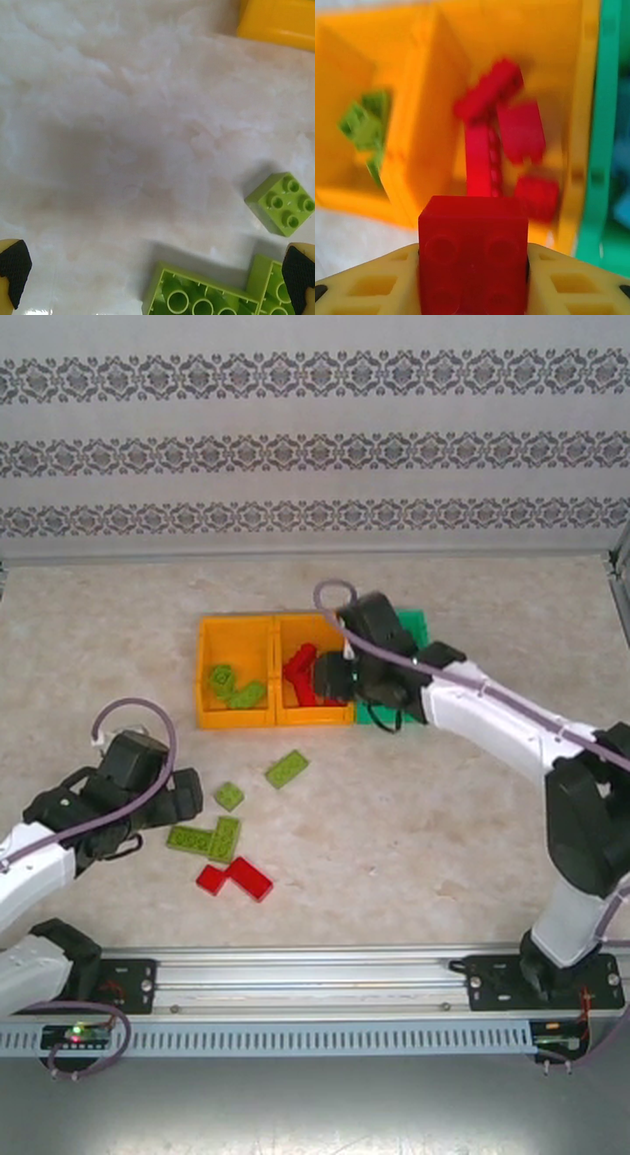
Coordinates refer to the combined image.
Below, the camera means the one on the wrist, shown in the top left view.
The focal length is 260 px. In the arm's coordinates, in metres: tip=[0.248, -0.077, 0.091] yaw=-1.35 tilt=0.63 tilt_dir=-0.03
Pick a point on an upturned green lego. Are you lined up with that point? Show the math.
Upturned green lego: at (201, 295)
Going straight down, the gripper lands at: (133, 229)
Offset right in the image ≈ 0.040 m
Offset up in the image ≈ -0.039 m
Image right, in the arm's axes = (cos(yaw), sin(yaw)) = (cos(-1.35), sin(-1.35)) = (0.219, -0.976)
Image up, in the arm's axes = (-sin(yaw), cos(yaw)) = (0.976, 0.219)
Move = offset right × image right + offset up × image up = 0.040 × (0.219, -0.976) + (-0.039) × (0.976, 0.219) = (-0.029, -0.048) m
Target = tip + move = (0.248, -0.077) + (-0.029, -0.048) = (0.219, -0.125) m
Distance to move = √((-0.029)² + (-0.048)²) = 0.056 m
Lined up (within 0.02 m)? 0.056 ≥ 0.02, so no
